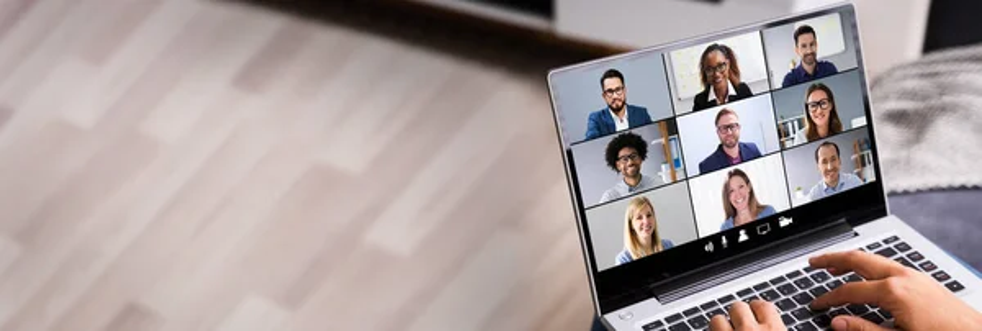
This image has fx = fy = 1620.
* **the laptop hinge overall length:** 0.22 meters
* **the laptop hinge depth from viewpoint:** 1.68 meters
